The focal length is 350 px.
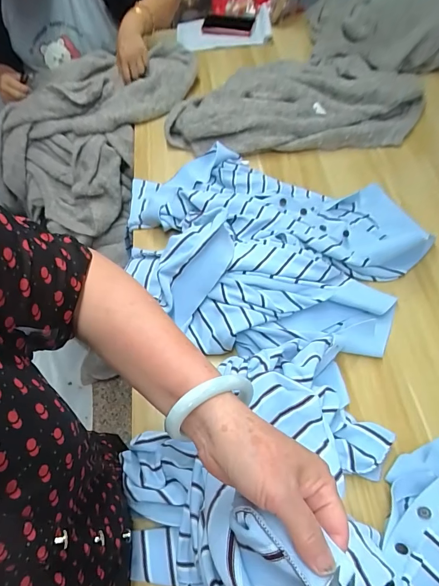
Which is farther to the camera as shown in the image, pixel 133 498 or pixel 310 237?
pixel 310 237

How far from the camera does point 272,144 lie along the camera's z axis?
92.7cm

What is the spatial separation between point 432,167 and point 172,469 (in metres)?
0.84

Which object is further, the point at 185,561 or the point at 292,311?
the point at 292,311

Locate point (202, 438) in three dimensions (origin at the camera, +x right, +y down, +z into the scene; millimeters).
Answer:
(-12, 100, 226)

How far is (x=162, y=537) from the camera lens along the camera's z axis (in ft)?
1.42

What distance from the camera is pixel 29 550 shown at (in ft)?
0.56

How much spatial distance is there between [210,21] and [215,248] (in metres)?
1.05

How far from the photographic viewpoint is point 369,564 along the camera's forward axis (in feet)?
1.18

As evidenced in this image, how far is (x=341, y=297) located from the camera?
2.116 ft

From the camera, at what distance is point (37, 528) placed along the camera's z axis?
0.591 ft

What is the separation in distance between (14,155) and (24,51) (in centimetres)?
32.9

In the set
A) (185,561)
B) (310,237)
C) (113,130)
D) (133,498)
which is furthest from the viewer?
(113,130)

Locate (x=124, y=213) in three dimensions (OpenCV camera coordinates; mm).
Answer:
(-289, -221, 1074)

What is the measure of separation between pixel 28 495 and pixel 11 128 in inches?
48.18

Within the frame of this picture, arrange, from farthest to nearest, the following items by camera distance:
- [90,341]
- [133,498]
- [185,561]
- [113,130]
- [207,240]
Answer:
[113,130], [207,240], [133,498], [185,561], [90,341]

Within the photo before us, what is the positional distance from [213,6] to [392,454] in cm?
149.4

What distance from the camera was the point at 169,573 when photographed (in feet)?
1.34

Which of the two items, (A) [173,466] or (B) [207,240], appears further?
(B) [207,240]

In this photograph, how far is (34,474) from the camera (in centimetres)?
18.7

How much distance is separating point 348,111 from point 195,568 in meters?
0.97

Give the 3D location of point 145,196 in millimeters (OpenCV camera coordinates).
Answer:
(-182, -218, 875)

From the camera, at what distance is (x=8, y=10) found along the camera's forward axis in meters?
1.15
